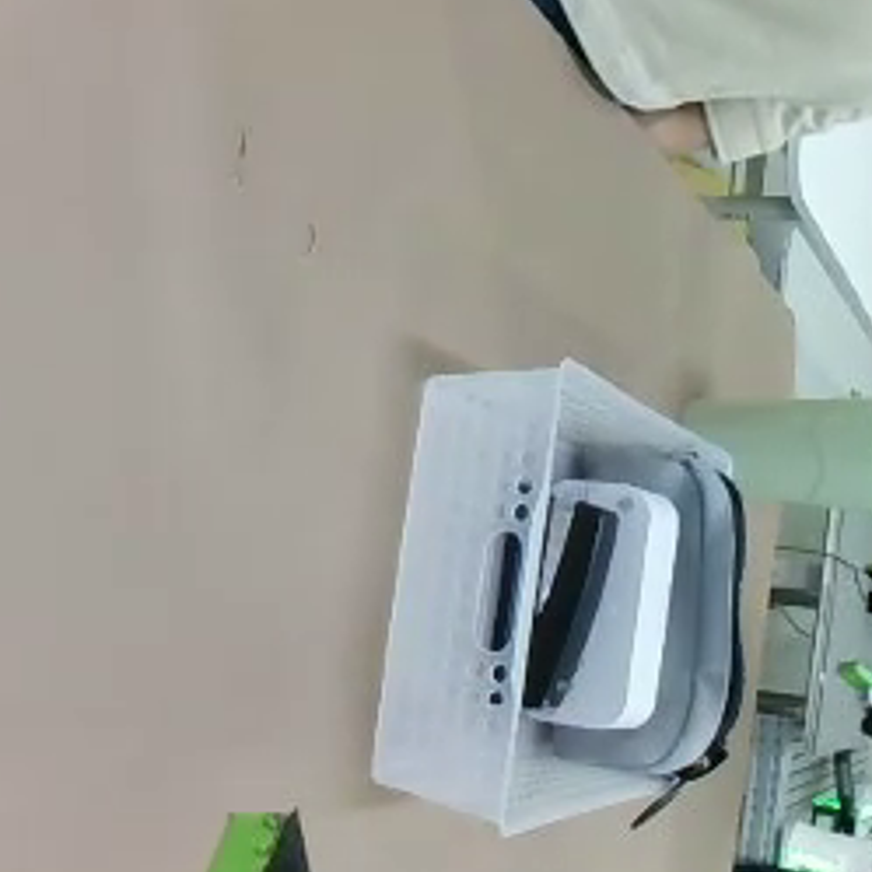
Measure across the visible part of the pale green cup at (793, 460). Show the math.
Real size ≈ 7.6 cm
Edges: (793, 400), (793, 502)
Apparent size = 502 − 400 = 102 px
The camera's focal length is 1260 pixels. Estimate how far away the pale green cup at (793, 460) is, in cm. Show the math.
Depth = focal length × real size ÷ apparent size = 1260 × 7.6 ÷ 102 = 93.9 cm
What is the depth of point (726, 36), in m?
0.702
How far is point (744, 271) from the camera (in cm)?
107.2
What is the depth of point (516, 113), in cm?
65.5
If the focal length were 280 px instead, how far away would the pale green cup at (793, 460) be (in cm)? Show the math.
Depth = focal length × real size ÷ apparent size = 280 × 7.6 ÷ 102 = 20.9 cm
